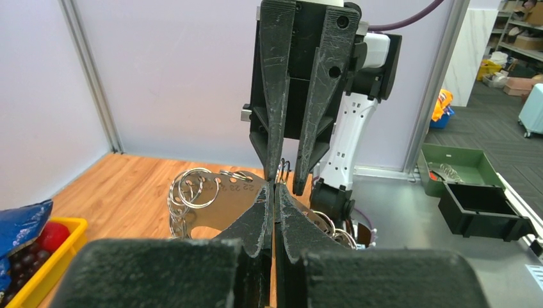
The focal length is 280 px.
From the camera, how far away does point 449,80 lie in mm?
3540

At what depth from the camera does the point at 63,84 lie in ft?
2.58

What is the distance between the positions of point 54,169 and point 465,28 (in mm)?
4071

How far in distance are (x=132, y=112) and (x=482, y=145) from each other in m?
3.12

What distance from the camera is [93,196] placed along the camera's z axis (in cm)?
76.5

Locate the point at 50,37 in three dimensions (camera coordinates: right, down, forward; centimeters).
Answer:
(-60.9, -32.1, 74.0)

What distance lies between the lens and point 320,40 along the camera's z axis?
7.07 inches

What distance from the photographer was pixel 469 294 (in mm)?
31

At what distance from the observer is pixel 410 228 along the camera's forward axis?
681 millimetres

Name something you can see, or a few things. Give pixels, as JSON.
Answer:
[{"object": "keyring", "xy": [216, 190]}]

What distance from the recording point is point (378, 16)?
2.220 ft

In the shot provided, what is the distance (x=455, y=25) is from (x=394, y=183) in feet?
1.44

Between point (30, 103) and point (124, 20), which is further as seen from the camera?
point (124, 20)

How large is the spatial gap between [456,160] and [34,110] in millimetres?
1235

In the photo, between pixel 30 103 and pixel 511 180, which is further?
pixel 511 180

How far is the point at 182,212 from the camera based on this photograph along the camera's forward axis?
16.9 cm

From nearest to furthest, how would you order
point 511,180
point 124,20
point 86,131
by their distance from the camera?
point 124,20 → point 86,131 → point 511,180

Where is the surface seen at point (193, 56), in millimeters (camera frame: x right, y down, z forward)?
(-242, -292, 808)
